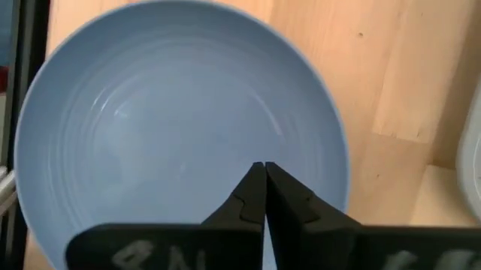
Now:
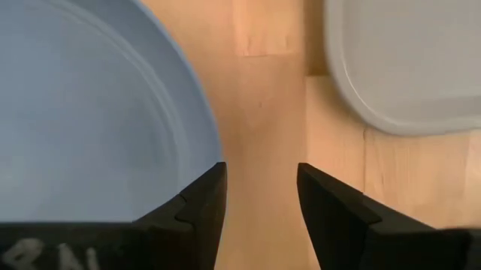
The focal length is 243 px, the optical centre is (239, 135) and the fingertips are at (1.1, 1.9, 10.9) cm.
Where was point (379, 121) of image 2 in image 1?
out of view
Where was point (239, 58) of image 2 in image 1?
[372, 134]
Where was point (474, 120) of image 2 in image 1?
out of view
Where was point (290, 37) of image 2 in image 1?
[423, 129]
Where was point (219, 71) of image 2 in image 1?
[352, 140]
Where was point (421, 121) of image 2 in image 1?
out of view
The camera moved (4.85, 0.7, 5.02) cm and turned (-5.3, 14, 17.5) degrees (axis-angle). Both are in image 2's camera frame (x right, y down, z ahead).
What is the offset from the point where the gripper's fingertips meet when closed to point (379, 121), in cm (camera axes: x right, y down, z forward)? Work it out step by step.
Match in image 1: out of view, so can't triangulate
Depth by eye ≈ 15.7 cm
Right of the camera = (x - centre x) × depth / focal length = (379 - 239) × 15.7 / 243 = 9.0 cm
Down from the camera = (y - centre y) × depth / focal length = (121 - 135) × 15.7 / 243 = -0.9 cm
Offset = (right, down, depth) - fingertips = (9.0, -0.9, 15.7) - (1.1, 1.9, 10.9) = (7.9, -2.8, 4.8) cm
Between the fingers? no
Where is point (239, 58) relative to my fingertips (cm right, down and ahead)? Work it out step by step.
Match in image 1: (372, 134)
Lens distortion: small
With the camera's turn undone = (372, 134) rotated by (5.3, -14, -17.5) degrees = (296, 85)
Shift in x = 296 - 239 = 57 px
Pixels from centre = 296 - 239 = 57 px
Depth = (focal length × move right - pixels from centre × move ahead) / shift = (243 × 4.85 - 57 × 5.02) / 57 = (1178.55 - 286.14) / 57 = 892.41 / 57 = 15.7 cm
Right of the camera = (x - centre x) × depth / focal length = (239 - 239) × 15.7 / 243 = 0.0 cm
Down from the camera = (y - centre y) × depth / focal length = (58 - 135) × 15.7 / 243 = -5.0 cm
Offset = (right, down, depth) - fingertips = (0.0, -5.0, 15.7) - (1.1, 1.9, 10.9) = (-1.1, -6.9, 4.8) cm
Between the fingers? no
